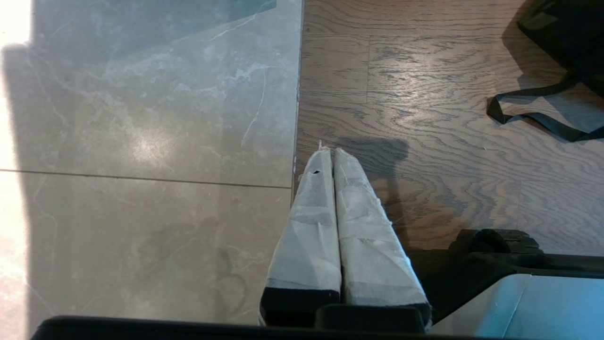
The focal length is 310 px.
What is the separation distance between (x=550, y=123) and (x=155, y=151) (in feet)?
2.487

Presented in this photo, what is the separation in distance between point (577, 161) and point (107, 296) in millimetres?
967

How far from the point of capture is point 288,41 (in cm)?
57.3

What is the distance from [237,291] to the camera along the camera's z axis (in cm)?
59.9

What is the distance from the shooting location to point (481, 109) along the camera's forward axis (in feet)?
1.887

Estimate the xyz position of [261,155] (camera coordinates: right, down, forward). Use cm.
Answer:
(-9.0, -3.7, 58.2)

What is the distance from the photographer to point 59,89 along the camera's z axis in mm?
586

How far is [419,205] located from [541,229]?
9.49 inches

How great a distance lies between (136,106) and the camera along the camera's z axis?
58.1 centimetres

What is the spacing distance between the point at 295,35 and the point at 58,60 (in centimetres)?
46.9

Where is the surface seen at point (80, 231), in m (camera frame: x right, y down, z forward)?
(-0.464, 0.115, 0.606)

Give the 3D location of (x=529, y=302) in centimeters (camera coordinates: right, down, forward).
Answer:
(25.6, 14.9, 35.1)

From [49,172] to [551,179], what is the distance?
991mm

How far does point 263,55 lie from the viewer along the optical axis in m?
0.575

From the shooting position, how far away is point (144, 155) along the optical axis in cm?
58.5

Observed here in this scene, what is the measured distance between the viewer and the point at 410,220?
1.937 ft

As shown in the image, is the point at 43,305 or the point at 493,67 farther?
the point at 43,305

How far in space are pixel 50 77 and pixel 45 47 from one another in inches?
2.29

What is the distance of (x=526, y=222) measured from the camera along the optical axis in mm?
587
